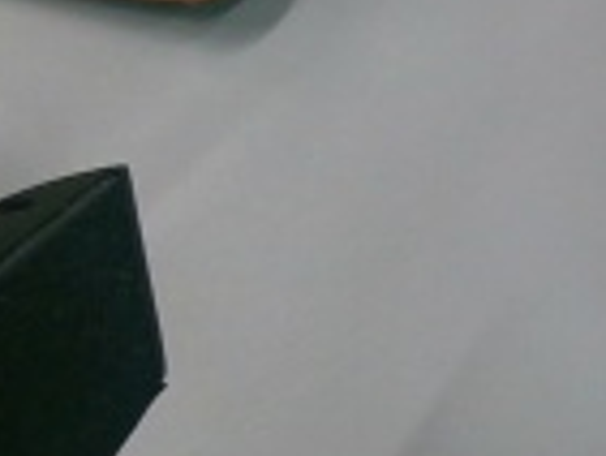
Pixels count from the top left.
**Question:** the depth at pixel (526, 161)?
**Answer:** That's 6.6in.

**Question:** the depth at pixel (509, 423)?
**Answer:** That's 5.5in.

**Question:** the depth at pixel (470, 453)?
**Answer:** That's 5.5in.

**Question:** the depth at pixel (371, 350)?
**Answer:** That's 6.0in.

